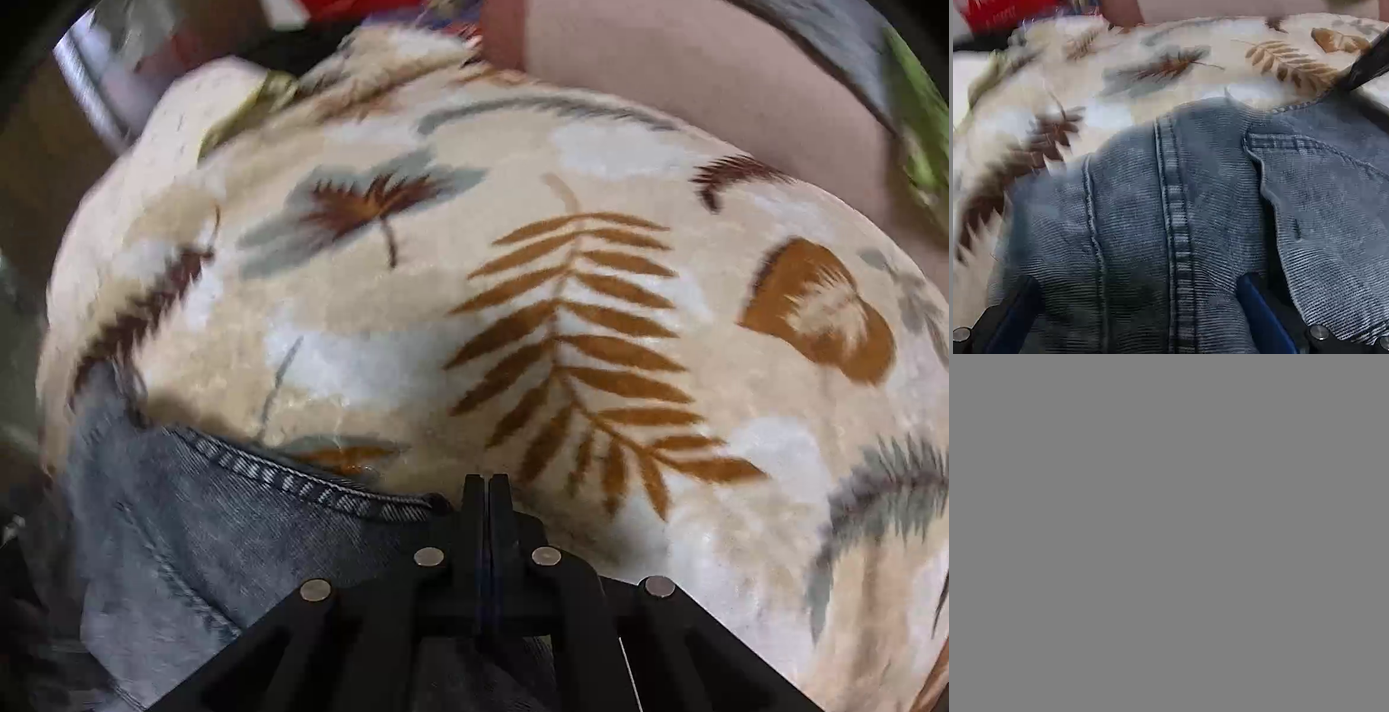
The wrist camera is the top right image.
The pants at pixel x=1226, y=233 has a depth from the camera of 9.6 centimetres.
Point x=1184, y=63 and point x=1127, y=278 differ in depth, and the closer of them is point x=1127, y=278.
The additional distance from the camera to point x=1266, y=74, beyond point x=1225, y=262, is 17.4 centimetres.
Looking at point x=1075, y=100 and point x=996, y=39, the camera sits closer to point x=1075, y=100.
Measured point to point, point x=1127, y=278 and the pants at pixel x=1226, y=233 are 3.9 centimetres apart.
